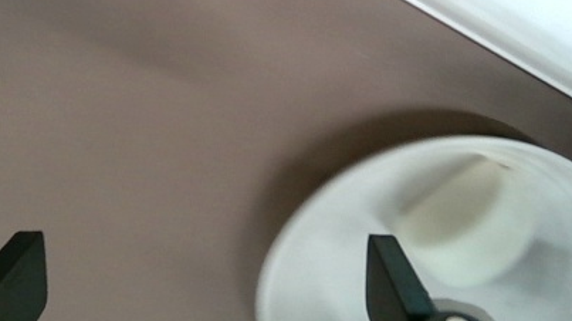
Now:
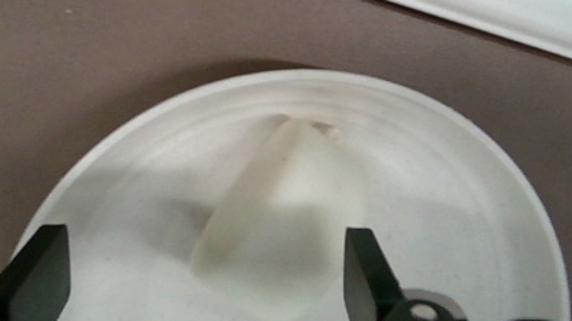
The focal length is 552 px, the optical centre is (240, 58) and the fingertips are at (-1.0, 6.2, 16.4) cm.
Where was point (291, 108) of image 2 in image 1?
[489, 153]
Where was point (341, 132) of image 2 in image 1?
[515, 173]
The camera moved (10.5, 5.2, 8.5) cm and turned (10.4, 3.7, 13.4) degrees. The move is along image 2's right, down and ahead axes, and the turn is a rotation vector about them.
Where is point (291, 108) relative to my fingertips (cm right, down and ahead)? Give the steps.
Same point in image 1: (489, 153)
Lens distortion: small
Without the rotation = (489, 153) rotated by (-10.4, -3.7, -13.4) degrees = (483, 197)
Parallax in x = 483 - 291 = 192 px
Pixels from centre = 483 - 240 = 243 px
Depth = (focal length * move right - pixels from centre * move ahead) / parallax = (552 * 10.5 - 243 * 8.5) / 192 = (5796 - 2065.5) / 192 = 3730.5 / 192 = 19.4 cm
Right of the camera = (x - centre x) * depth / focal length = (291 - 240) * 19.4 / 552 = 1.8 cm
Down from the camera = (y - centre y) * depth / focal length = (108 - 58) * 19.4 / 552 = 1.8 cm
Offset = (right, down, depth) - fingertips = (1.8, 1.8, 19.4) - (-1.0, 6.2, 16.4) = (2.8, -4.4, 3.0) cm
Between the fingers? no
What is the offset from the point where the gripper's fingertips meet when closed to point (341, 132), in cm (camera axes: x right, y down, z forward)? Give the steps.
Same point in image 1: (515, 173)
Lens distortion: small
Without the rotation = (515, 173) rotated by (-10.4, -3.7, -13.4) degrees = (514, 211)
Parallax in x = 514 - 341 = 173 px
Pixels from centre = 514 - 240 = 274 px
Depth = (focal length * move right - pixels from centre * move ahead) / parallax = (552 * 10.5 - 274 * 8.5) / 173 = (5796 - 2329) / 173 = 3467 / 173 = 20.0 cm
Right of the camera = (x - centre x) * depth / focal length = (341 - 240) * 20.0 / 552 = 3.7 cm
Down from the camera = (y - centre y) * depth / focal length = (132 - 58) * 20.0 / 552 = 2.7 cm
Offset = (right, down, depth) - fingertips = (3.7, 2.7, 20.0) - (-1.0, 6.2, 16.4) = (4.7, -3.5, 3.6) cm
Between the fingers? no
